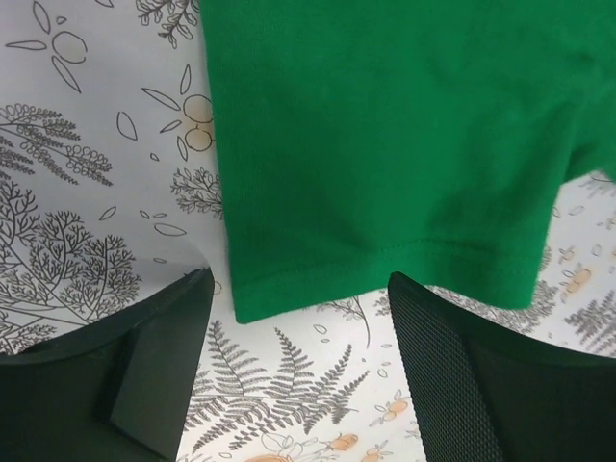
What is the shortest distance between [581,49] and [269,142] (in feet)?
0.380

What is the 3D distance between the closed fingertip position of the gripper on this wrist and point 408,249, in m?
0.053

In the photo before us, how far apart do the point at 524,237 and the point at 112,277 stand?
17.2 cm

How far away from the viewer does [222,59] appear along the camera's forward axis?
0.358ft

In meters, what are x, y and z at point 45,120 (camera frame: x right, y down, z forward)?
(-0.074, -0.033, 0.109)

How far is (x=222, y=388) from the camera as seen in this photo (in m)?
0.189

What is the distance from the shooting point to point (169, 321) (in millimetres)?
105

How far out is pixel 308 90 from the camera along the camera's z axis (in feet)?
0.389

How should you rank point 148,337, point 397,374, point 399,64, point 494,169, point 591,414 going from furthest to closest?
point 397,374
point 494,169
point 399,64
point 148,337
point 591,414

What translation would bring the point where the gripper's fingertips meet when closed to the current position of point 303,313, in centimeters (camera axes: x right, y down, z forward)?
(0.3, 1.8, 2.4)

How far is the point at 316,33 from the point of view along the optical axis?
110 mm

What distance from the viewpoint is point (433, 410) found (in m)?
0.099

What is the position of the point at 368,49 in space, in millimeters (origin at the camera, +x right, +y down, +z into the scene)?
(21, -57, 116)

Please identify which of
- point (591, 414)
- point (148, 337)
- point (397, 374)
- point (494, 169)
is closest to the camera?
point (591, 414)

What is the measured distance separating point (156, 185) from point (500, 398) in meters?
0.113

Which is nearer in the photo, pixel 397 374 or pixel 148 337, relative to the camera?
pixel 148 337

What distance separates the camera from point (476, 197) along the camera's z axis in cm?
15.8

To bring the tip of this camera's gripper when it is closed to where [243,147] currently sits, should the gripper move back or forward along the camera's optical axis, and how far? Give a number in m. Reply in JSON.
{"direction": "back", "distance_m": 0.025}

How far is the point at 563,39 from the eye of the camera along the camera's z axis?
5.08 inches

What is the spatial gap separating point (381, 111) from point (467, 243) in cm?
7.8

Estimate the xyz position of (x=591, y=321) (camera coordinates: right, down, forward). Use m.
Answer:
(0.186, 0.056, 0.238)

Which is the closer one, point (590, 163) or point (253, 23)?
point (253, 23)

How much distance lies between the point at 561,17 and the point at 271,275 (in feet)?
0.447

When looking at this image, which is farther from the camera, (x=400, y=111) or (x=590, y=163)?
(x=590, y=163)

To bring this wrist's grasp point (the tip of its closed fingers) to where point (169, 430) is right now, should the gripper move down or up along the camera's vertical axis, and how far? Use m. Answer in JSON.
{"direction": "down", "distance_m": 0.038}

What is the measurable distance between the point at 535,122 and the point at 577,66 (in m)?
0.022

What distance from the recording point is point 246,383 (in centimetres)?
19.1
